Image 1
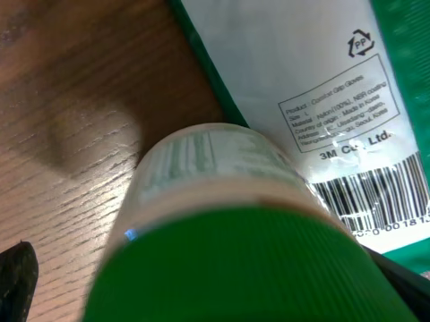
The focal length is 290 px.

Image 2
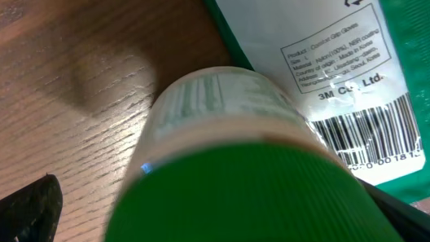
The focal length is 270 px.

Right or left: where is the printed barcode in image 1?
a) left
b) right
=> b) right
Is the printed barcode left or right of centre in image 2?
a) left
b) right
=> b) right
